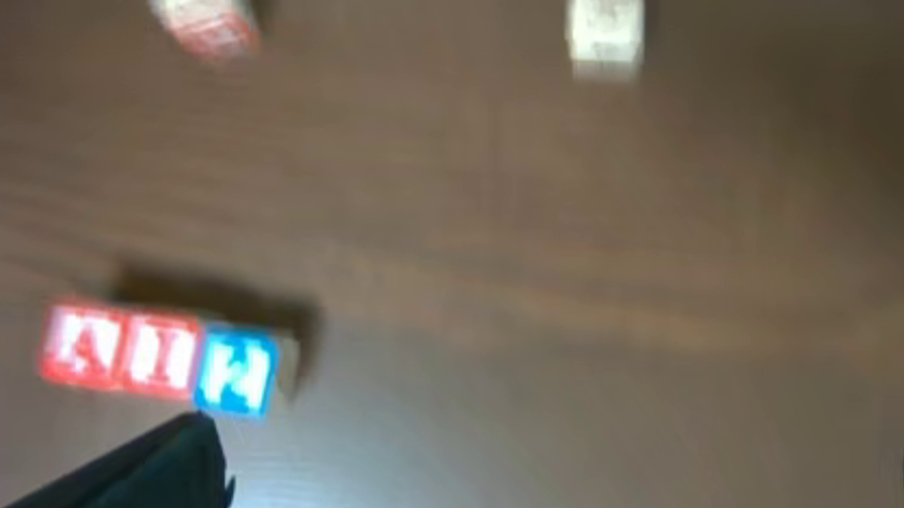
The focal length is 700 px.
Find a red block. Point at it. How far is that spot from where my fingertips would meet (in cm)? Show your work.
Where the fingertips would meet: at (551, 466), depth ≈ 9.5 cm
Red block: at (163, 338), depth ≈ 28.3 cm
Ahead = object depth - fingertip depth = 28.3 - 9.5 = 18.8 cm
Right of the fingertips ≈ -15.8 cm
Down from the fingertips ≈ 1.8 cm
Total distance = √(ahead² + right² + down²) = √(18.8² + (-15.8)² + 1.8²) = 24.6 cm
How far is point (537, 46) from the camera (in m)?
0.34
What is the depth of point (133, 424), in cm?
30.5
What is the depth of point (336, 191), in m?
0.33
